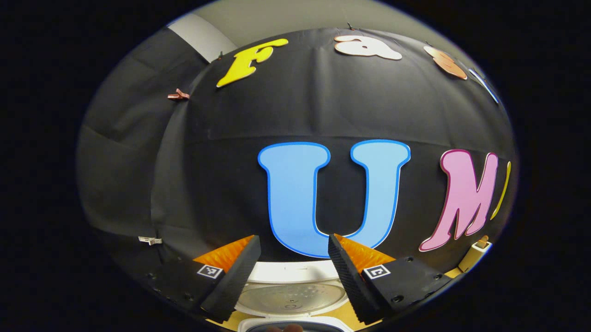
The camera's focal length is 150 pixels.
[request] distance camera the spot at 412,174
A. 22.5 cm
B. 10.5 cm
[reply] A.
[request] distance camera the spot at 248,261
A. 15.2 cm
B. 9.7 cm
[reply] B.
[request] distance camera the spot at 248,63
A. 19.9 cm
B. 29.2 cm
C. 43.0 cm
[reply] C.
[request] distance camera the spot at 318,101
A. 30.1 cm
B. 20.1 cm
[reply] A.
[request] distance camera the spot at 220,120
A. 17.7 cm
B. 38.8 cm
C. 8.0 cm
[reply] B.
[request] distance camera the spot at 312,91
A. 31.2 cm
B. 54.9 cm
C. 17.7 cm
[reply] A.
